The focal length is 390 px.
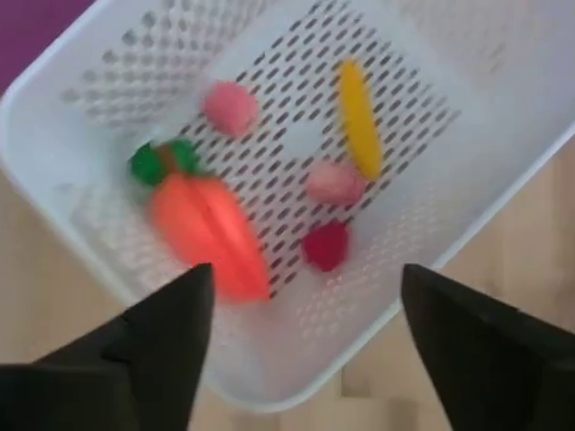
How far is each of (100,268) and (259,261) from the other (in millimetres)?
65

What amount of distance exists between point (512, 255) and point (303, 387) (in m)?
0.151

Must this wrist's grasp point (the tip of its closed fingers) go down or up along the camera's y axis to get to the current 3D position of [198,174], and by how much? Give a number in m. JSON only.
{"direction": "up", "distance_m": 0.038}

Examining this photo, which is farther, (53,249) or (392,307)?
(53,249)

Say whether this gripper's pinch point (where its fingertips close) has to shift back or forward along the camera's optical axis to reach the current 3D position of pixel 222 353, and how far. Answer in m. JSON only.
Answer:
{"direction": "forward", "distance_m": 0.038}

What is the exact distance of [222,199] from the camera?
168mm

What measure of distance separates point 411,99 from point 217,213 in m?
0.125

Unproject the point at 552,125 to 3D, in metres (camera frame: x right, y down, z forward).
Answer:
(0.099, -0.034, 0.145)

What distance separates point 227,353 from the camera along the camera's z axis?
0.151 meters

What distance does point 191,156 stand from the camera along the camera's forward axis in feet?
0.602

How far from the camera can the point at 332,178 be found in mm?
202

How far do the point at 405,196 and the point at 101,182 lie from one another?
15.0cm

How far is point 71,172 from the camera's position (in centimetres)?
15.5

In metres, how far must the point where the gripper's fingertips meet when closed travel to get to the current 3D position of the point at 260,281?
0.065

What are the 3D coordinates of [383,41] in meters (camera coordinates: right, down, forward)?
(0.053, -0.096, 0.214)

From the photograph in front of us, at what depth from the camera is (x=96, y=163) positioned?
0.597 ft

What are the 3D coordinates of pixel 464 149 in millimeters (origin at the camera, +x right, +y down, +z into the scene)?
(94, -35, 207)

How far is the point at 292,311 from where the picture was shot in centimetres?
20.4

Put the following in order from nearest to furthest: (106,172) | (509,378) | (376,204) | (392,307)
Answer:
(509,378), (392,307), (106,172), (376,204)

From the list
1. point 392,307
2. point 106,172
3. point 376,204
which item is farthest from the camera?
point 376,204

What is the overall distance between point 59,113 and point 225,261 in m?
0.088

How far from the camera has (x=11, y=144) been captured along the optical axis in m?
0.131

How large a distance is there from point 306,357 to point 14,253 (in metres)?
0.174

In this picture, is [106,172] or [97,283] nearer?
[106,172]

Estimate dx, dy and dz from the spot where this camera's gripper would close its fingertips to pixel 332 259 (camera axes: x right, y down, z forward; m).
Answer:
(0.013, 0.003, 0.085)

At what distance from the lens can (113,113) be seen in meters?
0.178

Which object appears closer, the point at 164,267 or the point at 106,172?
the point at 164,267
